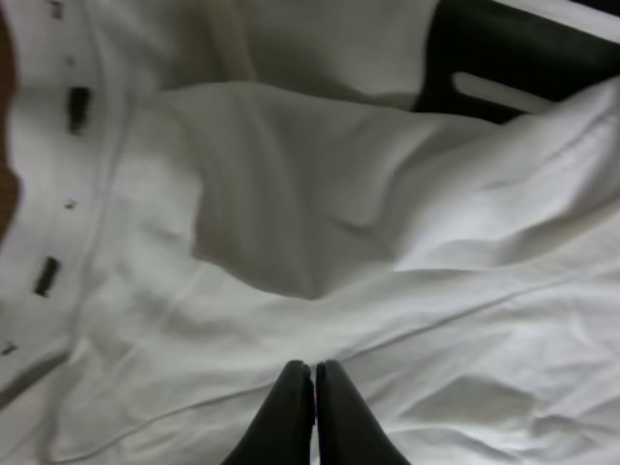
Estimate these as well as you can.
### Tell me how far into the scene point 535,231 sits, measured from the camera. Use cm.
13.2 cm

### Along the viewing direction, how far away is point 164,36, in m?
0.114 m

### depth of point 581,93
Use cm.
12.2 cm

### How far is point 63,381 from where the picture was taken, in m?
0.135 m

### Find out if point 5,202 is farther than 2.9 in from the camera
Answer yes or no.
Yes

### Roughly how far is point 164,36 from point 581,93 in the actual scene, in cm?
12.1 cm

